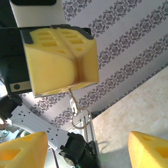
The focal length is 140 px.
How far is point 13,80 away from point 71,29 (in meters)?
0.078

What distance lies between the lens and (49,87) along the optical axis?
0.296 feet

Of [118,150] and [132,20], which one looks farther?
[132,20]

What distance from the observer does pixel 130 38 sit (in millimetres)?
686

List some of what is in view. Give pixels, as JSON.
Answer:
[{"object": "short chain", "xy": [72, 102]}, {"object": "small ring", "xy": [80, 119]}]

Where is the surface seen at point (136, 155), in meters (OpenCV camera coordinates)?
(0.030, 0.041, 0.080)

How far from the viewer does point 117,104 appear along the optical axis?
0.702 metres

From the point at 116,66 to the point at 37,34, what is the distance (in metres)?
0.655

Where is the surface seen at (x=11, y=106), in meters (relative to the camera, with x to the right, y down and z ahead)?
(-0.226, 0.071, 0.450)

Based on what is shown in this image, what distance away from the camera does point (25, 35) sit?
106 millimetres

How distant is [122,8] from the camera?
25.09 inches

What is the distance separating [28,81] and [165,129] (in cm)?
44.5

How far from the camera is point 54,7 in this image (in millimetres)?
141

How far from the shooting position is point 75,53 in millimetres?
84

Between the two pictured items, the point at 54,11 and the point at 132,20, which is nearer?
the point at 54,11

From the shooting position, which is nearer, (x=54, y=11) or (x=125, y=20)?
(x=54, y=11)

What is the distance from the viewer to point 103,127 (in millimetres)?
638

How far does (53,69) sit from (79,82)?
17 mm
